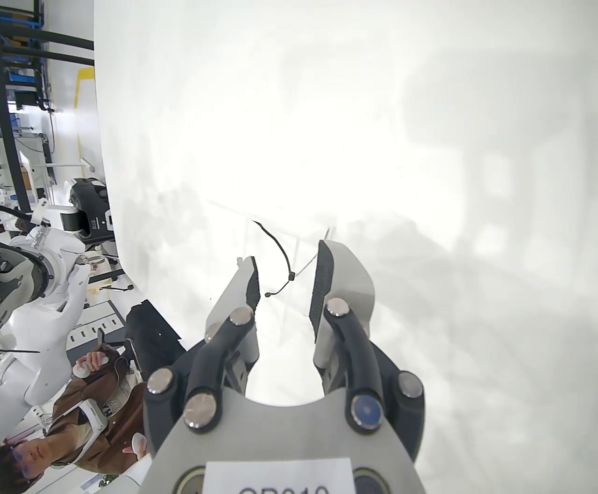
[request] the spot at pixel (517, 65) vs the spot at pixel (227, 8), which is further away
[reply] the spot at pixel (227, 8)
[request] Find out if the spot at pixel (369, 112) is farther than 5cm from the camera
[reply] Yes
[request] Less than 30cm from the camera: is that where the spot at pixel (249, 19) is?
[reply] Yes
[request] Can you estimate how far the spot at pixel (249, 19) is from the spot at pixel (307, 354)? Report lengths in cm.
[reply] Around 28.8cm, point to point.
[request] Which of the spot at pixel (163, 271) and the spot at pixel (307, 354) is at the greater distance from the camera?
[reply] The spot at pixel (163, 271), it's more distant.
[request] Please give distance of the spot at pixel (145, 366) from the spot at pixel (227, 8). Report lengths in cm.
[reply] It's about 111.2cm.
[request] Could you tell me how far apart the spot at pixel (163, 271) and the spot at pixel (517, 65) really are? Report lengths in cm.
[reply] Approximately 44.7cm.
